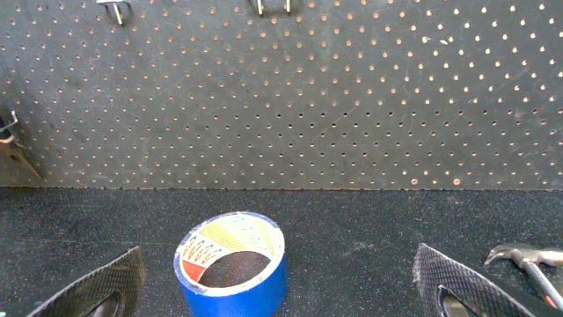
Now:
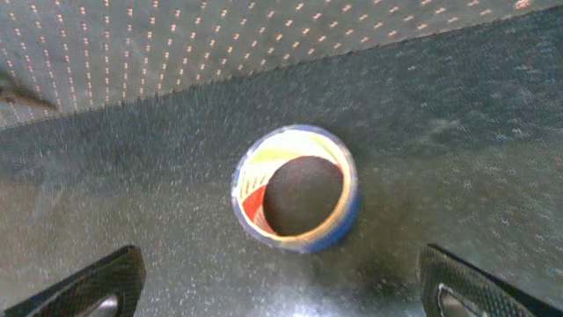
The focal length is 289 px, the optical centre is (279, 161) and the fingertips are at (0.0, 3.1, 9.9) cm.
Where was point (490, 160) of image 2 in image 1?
[396, 276]
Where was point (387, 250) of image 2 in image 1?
out of view
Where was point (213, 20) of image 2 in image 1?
[209, 140]
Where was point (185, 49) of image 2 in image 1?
[180, 156]
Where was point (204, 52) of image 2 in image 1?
[193, 162]
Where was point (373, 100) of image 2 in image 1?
[312, 222]
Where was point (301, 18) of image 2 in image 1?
[270, 154]
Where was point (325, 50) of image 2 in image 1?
[283, 183]
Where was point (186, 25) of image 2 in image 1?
[189, 139]
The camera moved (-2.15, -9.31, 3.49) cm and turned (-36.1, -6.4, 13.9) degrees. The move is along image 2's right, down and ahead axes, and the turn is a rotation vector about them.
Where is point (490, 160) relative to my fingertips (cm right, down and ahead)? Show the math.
Match in image 1: (396, 276)
Lens distortion: small
With the camera's turn undone = (396, 276) rotated by (36.1, 6.4, -13.9) degrees = (437, 52)
Disparity in y = 52 - 160 = -108 px
Pixels from centre = 52 - 161 = -109 px
Depth = (focal length × move down - pixels from centre × move ahead) / disparity = (289 × (-9.31) - (-109) × 3.49) / (-108) = (-2690.59 - (-380.41)) / (-108) = -2310.18 / (-108) = 21.4 cm
Right of the camera ≈ 15.8 cm
Down from the camera ≈ 0.0 cm
Offset = (right, down, depth) - fingertips = (15.8, 0.0, 21.4) - (0.0, 3.1, 9.9) = (15.8, -3.1, 11.5) cm
Would closing now pinch that exact spot? no
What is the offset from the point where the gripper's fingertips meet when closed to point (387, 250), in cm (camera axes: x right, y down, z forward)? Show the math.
Match in image 1: out of view, so can't triangulate
Depth by eye ≈ 21.6 cm
Right of the camera = (x - centre x) × depth / focal length = (387 - 279) × 21.6 / 289 = 8.1 cm
Down from the camera = (y - centre y) × depth / focal length = (250 - 161) × 21.6 / 289 = 6.7 cm
Offset = (right, down, depth) - fingertips = (8.1, 6.7, 21.6) - (0.0, 3.1, 9.9) = (8.1, 3.6, 11.7) cm
Would closing now pinch that exact spot? no
